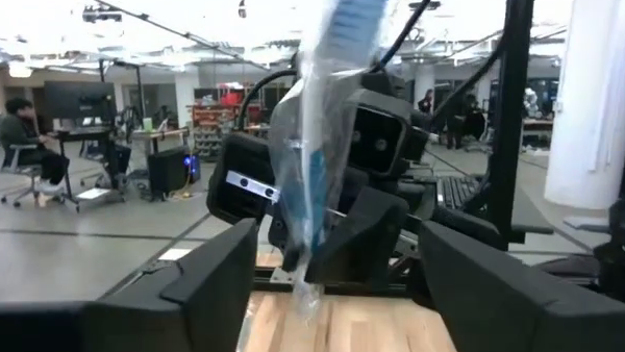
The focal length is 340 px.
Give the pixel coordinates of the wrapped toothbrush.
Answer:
(321, 161)

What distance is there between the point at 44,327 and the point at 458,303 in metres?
0.082

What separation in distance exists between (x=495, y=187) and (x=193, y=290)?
60.0 centimetres

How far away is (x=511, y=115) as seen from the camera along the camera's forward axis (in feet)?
1.739

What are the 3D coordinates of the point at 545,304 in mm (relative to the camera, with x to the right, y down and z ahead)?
(40, 22, 58)

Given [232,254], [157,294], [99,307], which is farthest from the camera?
[232,254]

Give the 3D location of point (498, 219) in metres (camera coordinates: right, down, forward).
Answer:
(0.319, 0.074, 0.580)

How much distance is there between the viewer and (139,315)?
46mm

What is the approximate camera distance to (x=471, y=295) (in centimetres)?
7.8

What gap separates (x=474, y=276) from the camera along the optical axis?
77 millimetres

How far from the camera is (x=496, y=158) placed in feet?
1.812

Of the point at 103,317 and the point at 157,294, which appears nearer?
the point at 103,317

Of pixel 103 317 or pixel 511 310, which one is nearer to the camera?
pixel 103 317

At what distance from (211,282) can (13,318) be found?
0.037m

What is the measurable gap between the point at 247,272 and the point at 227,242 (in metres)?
0.013

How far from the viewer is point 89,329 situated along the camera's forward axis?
0.119 ft

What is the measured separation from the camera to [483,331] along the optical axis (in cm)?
7.4

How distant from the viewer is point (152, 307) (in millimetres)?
54
